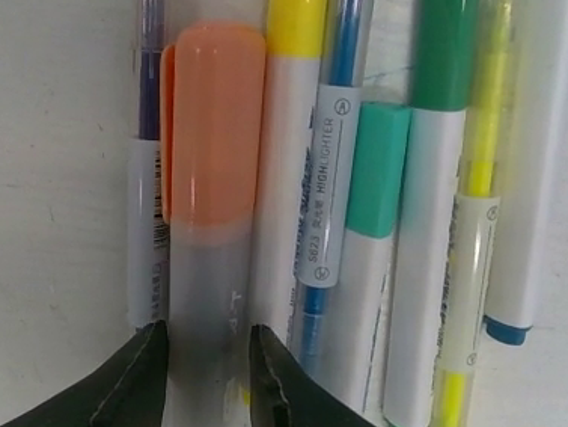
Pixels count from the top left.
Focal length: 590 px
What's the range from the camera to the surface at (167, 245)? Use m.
The surface at (167, 245) sits about 0.146 m away.

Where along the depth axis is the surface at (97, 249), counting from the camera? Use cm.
That's 14.9 cm.

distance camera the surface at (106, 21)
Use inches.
Roughly 5.3 in from the viewpoint.

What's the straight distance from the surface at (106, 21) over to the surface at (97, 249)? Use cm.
Close to 5.5 cm.

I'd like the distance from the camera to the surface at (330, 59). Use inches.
I'd estimate 5.4 in.

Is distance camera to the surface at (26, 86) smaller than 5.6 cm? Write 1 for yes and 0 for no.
0

